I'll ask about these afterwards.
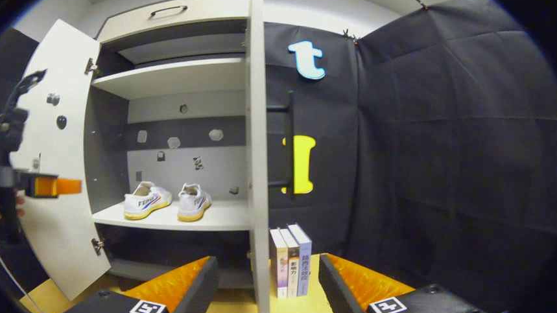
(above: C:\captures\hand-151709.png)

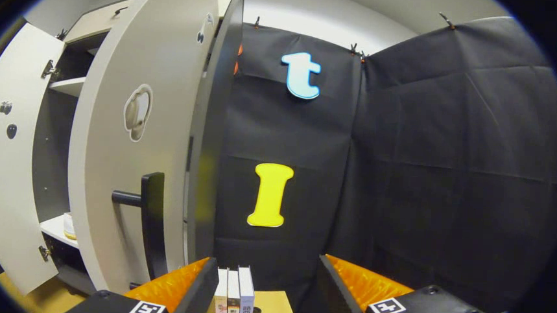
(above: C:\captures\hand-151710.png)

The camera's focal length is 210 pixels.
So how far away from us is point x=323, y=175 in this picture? approximately 0.890 meters
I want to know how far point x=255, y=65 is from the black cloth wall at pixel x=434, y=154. approximately 0.803 meters
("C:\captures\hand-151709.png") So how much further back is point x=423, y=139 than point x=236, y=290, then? approximately 0.114 meters
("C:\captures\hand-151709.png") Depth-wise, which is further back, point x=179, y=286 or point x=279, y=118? point x=279, y=118
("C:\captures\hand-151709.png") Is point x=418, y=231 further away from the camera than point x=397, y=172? no
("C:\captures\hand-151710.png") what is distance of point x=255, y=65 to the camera approximately 0.823 meters
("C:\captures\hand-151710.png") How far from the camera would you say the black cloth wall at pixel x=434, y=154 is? approximately 0.518 meters
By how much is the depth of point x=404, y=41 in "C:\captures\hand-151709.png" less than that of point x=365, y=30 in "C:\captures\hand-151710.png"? 0.350 meters
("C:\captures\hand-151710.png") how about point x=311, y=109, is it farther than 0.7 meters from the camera yes
